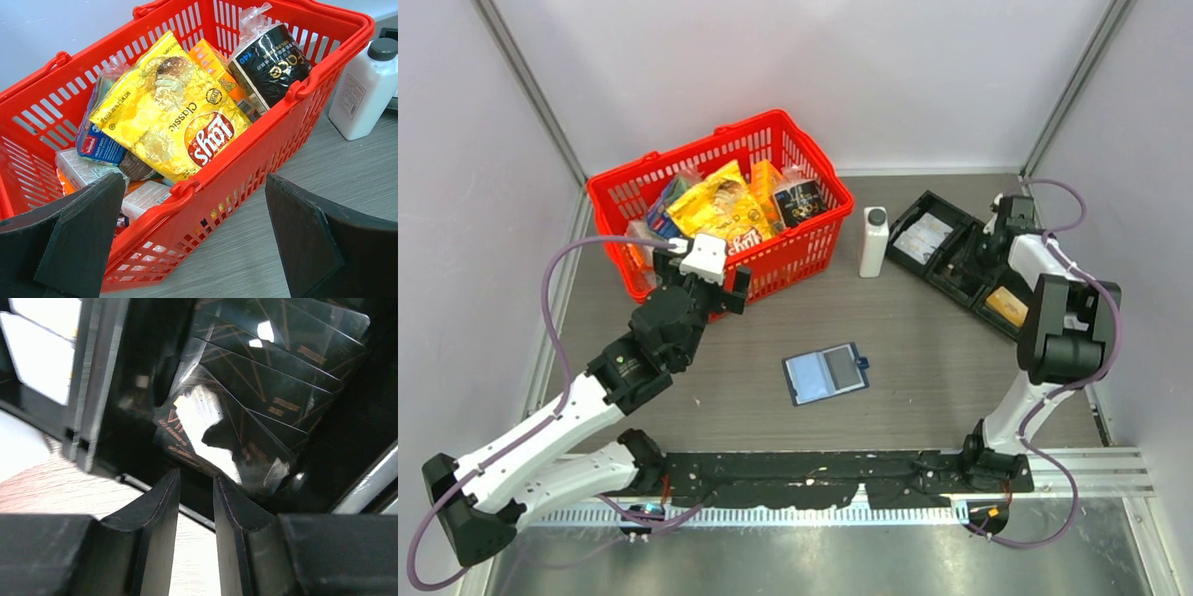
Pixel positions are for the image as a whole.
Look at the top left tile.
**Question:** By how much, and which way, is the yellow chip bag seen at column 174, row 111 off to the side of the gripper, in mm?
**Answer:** left 32 millimetres

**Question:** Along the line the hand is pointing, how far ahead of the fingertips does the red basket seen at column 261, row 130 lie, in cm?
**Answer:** 8.0 centimetres

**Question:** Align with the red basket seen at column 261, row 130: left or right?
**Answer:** right

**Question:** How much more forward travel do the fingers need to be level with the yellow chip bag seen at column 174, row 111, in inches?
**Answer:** 7.5 inches

